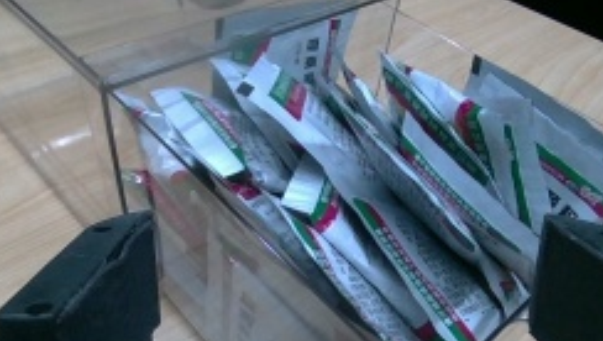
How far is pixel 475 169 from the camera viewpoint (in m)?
0.187

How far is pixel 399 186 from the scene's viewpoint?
0.592ft

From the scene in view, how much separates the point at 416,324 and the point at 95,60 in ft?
0.453

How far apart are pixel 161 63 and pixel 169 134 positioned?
0.026m

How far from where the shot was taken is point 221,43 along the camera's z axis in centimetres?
21.0

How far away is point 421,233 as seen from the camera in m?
0.180

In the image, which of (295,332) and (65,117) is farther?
(65,117)

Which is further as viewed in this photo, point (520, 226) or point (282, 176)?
point (282, 176)

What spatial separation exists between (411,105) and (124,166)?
0.352 feet

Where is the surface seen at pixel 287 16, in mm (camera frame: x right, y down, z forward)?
(-6, -68, 246)

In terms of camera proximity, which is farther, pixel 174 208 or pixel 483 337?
pixel 174 208

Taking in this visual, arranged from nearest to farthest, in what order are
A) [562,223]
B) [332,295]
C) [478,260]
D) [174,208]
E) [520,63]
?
[562,223] → [332,295] → [478,260] → [174,208] → [520,63]

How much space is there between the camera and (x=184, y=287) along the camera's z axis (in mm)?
216

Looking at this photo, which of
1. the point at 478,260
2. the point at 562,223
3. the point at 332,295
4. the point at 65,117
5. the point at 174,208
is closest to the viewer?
the point at 562,223

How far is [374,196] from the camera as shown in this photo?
0.186 m

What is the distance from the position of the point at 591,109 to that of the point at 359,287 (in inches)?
13.36

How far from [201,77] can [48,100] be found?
2.61 inches

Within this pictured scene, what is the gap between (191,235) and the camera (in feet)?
0.613

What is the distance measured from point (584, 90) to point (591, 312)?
408 mm

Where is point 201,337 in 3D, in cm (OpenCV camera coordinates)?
(-4.4, 7.4, 23.1)

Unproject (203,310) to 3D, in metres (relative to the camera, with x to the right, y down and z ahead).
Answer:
(-0.039, 0.055, 0.208)

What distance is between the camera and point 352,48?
260 mm

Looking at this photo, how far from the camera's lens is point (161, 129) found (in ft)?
0.663
